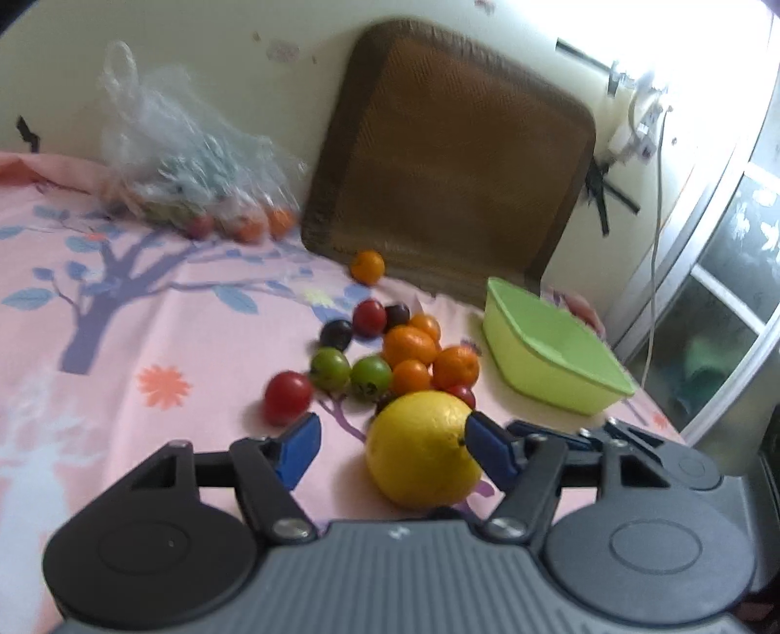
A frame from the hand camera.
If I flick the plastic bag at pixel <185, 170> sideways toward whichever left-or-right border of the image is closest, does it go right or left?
left
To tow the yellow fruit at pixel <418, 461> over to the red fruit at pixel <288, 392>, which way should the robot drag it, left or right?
left
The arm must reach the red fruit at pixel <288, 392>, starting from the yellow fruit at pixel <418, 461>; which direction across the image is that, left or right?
left
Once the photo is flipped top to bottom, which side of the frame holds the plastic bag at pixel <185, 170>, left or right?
left
